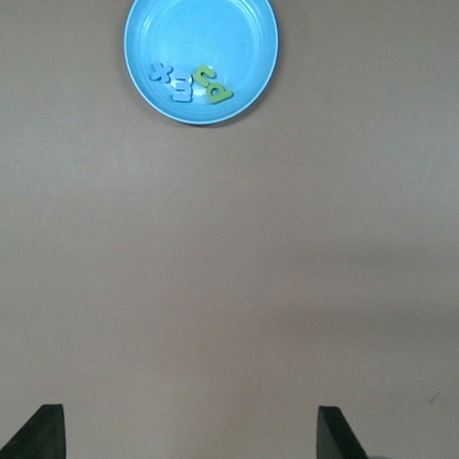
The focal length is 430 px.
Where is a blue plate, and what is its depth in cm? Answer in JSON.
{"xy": [200, 54], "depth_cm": 57.0}
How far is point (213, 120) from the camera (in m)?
0.57
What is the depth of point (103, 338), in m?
0.65
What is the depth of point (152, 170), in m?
0.60
